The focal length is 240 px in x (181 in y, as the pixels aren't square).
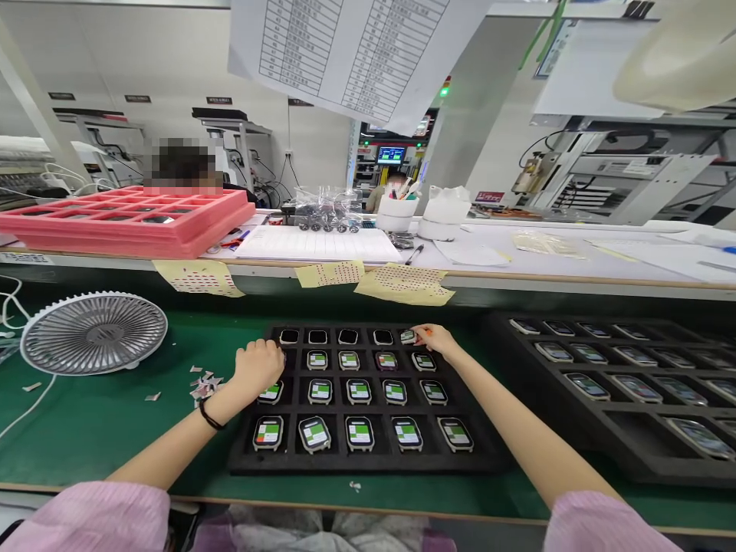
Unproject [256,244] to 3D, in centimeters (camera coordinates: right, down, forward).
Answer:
(-22.3, -8.5, 45.6)

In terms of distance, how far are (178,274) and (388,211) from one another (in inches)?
19.55

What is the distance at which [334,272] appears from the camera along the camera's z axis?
442 mm

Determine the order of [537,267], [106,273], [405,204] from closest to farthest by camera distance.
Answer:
[537,267], [405,204], [106,273]

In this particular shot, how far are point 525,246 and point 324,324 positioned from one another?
0.520 m

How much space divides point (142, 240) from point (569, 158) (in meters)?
1.616

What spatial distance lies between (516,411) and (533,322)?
0.280 m

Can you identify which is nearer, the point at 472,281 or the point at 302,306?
the point at 472,281

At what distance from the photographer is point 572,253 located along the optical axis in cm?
62.2

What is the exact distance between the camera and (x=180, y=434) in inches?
9.57

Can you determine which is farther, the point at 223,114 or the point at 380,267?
the point at 223,114

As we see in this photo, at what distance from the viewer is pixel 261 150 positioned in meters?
2.700

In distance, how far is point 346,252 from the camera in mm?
469

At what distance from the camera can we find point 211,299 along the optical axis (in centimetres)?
61.3

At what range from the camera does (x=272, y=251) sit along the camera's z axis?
430mm

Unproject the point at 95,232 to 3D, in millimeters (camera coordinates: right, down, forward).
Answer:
(-432, -93, 315)

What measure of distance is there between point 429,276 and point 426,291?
0.048 metres

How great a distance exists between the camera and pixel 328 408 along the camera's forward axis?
369mm

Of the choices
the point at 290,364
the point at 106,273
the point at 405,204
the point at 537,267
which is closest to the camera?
the point at 290,364

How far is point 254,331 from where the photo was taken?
0.508 meters

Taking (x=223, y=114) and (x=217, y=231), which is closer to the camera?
(x=217, y=231)

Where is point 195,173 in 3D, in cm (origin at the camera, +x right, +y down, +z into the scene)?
(-88.6, -70.6, 112.0)

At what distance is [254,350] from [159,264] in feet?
0.911
